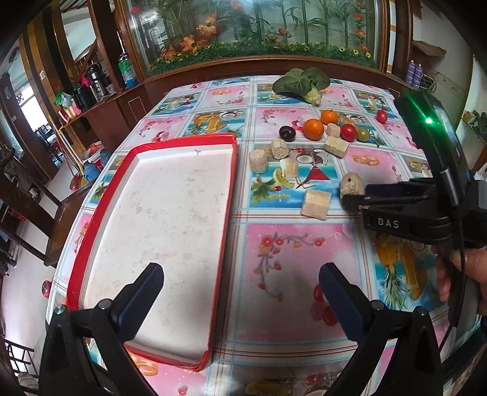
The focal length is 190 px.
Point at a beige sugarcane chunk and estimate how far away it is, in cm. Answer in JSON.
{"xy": [315, 206], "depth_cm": 18.6}
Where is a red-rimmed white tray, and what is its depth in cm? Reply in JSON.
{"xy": [163, 209], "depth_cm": 23.0}
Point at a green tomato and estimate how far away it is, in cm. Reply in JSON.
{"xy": [362, 134], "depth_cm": 25.7}
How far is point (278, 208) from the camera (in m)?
0.213
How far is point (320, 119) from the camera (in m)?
0.309
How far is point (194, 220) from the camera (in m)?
0.214
